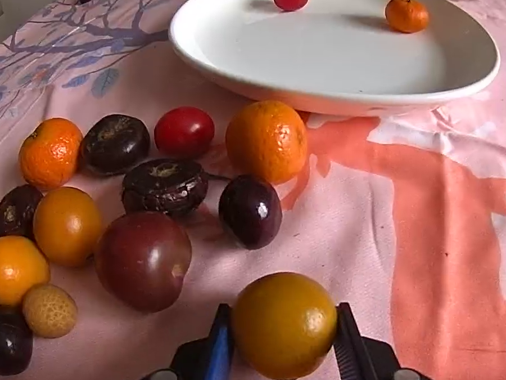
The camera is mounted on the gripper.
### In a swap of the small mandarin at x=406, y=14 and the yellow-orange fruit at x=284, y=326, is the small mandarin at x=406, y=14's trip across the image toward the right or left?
left

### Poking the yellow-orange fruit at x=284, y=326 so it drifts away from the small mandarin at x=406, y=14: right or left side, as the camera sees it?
right

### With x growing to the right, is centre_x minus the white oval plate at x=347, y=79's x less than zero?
yes

